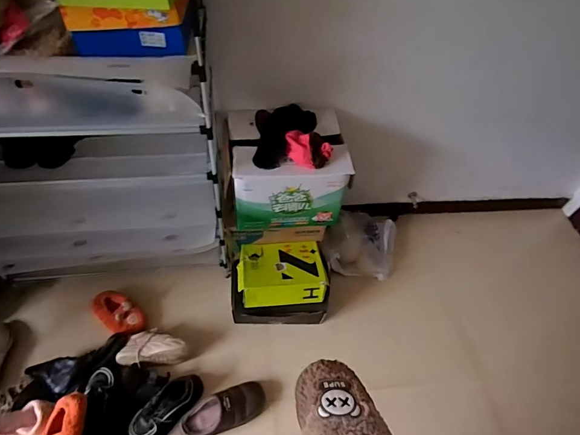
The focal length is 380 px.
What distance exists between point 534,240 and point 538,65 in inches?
33.60

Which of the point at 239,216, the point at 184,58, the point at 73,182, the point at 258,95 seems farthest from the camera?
the point at 258,95

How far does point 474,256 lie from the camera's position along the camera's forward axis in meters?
1.918

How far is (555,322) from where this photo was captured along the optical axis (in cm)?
177.1

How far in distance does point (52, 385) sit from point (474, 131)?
6.944ft

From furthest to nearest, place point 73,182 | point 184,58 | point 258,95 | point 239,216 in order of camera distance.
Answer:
point 258,95 → point 239,216 → point 73,182 → point 184,58

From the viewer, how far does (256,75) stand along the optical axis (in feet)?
4.729

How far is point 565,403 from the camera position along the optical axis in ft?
5.202

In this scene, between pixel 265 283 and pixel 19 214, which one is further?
pixel 265 283

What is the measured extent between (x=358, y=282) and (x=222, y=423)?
0.805 m

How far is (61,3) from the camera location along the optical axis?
2.375 ft

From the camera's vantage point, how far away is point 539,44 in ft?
5.065

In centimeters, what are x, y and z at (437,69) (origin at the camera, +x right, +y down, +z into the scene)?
(72.1, -72.6, 186.4)

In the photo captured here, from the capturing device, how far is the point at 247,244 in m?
1.446

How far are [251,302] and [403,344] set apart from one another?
811 mm

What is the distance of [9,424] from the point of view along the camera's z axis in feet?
3.777

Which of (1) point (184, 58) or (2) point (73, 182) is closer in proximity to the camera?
(1) point (184, 58)

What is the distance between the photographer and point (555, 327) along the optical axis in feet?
5.781

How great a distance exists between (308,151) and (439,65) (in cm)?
111.7

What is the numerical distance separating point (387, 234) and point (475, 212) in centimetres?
55.8

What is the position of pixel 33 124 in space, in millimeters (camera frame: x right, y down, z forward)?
(-673, -243, 996)

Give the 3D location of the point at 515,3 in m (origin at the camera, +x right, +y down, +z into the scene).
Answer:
(0.902, -0.856, 1.525)

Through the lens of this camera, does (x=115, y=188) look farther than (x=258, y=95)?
No
